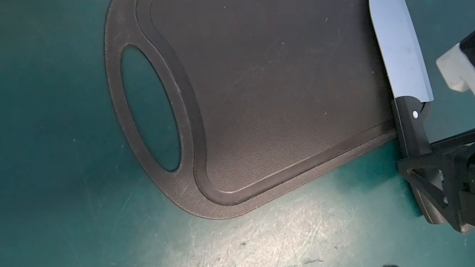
### alignment move for the knife seen at (397, 36)?
1) right: 14.3 centimetres and up: 5.0 centimetres 2) right: 14.3 centimetres and down: 5.0 centimetres 3) left: 14.3 centimetres and down: 5.0 centimetres 4) left: 14.3 centimetres and up: 5.0 centimetres
1

### What's the offset between my fingertips and the cutting board seen at (257, 66), per axis of my own frame?
1) left: 0.5 centimetres, up: 3.3 centimetres and forward: 15.5 centimetres 2) left: 0.5 centimetres, down: 3.3 centimetres and forward: 15.5 centimetres
1

### Report the distance the knife seen at (397, 36) lies ahead of the fingertips along the gripper's heading.
1) 8.3 centimetres 2) 20.9 centimetres 3) 13.2 centimetres
2

